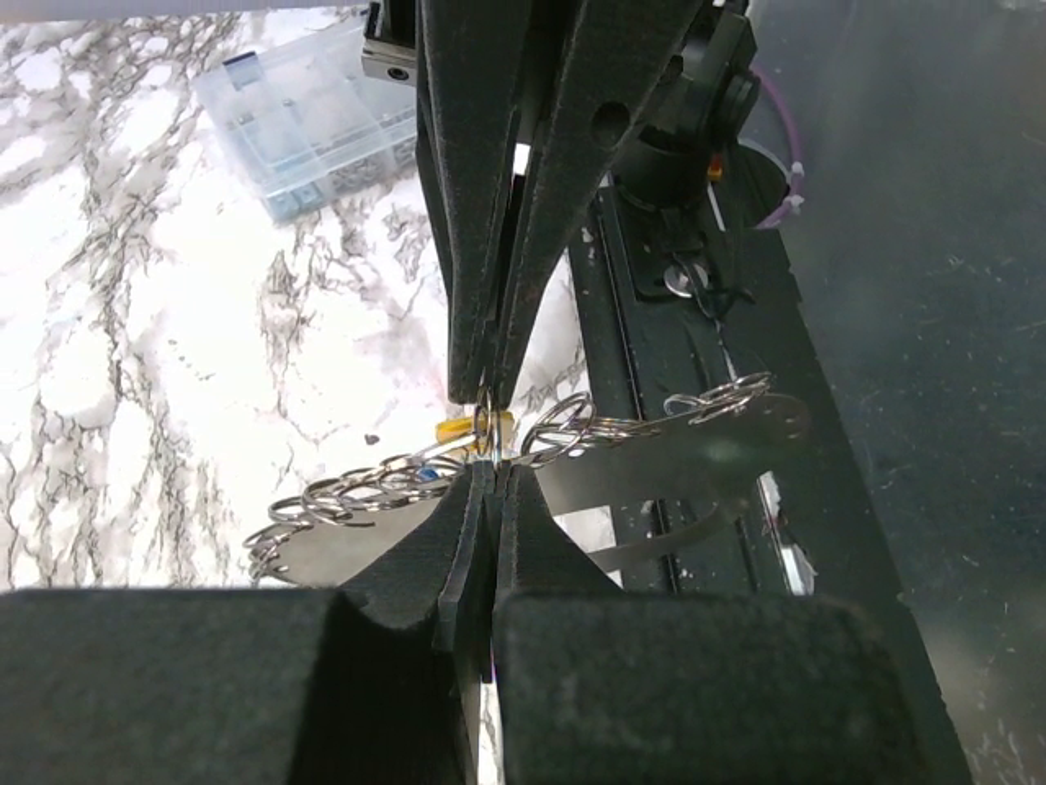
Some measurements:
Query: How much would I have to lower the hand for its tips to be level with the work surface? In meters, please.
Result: 0.222 meters.
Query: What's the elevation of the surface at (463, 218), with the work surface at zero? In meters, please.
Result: 0.260 meters.
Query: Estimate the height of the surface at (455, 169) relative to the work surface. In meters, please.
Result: 0.270 meters.
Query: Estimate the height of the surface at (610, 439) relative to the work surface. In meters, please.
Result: 0.218 meters.
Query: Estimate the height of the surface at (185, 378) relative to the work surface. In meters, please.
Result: 0.000 meters.
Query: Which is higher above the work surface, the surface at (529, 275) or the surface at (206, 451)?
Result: The surface at (529, 275).
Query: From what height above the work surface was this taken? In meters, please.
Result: 0.363 meters.
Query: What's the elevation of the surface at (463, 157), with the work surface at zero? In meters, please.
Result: 0.273 meters.
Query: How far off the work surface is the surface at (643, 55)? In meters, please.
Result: 0.291 meters.
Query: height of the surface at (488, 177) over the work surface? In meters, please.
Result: 0.268 meters.
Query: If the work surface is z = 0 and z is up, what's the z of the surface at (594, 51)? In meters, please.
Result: 0.292 meters.
